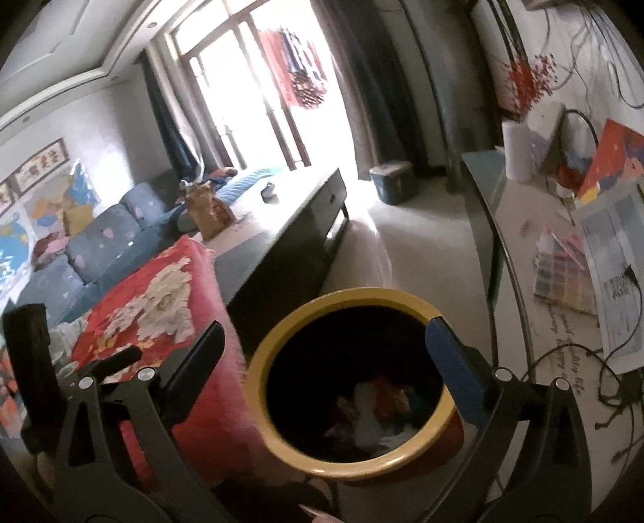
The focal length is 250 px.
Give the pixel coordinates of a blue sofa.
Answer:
(101, 241)

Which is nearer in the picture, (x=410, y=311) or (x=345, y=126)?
(x=410, y=311)

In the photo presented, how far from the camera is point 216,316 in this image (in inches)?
15.53

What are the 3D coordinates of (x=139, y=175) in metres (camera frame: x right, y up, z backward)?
(-2.463, 1.090, -2.537)

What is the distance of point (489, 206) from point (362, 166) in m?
1.49

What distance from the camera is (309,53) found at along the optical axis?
79.45 inches

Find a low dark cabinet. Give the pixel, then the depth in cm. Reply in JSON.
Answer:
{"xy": [294, 227], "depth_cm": 97.0}

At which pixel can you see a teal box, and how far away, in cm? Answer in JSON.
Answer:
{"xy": [393, 182], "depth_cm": 158.2}

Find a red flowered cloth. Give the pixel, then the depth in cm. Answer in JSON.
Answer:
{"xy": [161, 289], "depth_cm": 46.5}

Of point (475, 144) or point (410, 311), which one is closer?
point (410, 311)

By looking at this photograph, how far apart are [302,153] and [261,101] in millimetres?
733

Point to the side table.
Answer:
(560, 322)

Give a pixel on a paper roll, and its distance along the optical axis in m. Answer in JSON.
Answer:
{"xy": [517, 150], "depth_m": 0.546}

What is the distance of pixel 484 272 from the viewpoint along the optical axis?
0.78 meters

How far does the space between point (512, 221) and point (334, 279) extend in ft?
2.92

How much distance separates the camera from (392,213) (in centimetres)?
159.2

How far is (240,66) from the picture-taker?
6.280 feet

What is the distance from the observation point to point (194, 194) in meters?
1.03

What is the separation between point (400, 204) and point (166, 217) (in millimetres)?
2204

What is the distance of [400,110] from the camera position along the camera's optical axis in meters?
1.52

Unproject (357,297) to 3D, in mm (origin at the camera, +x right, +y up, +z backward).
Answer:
(52, -60, -363)

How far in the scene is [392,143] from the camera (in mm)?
1684

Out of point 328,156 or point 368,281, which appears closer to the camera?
point 368,281
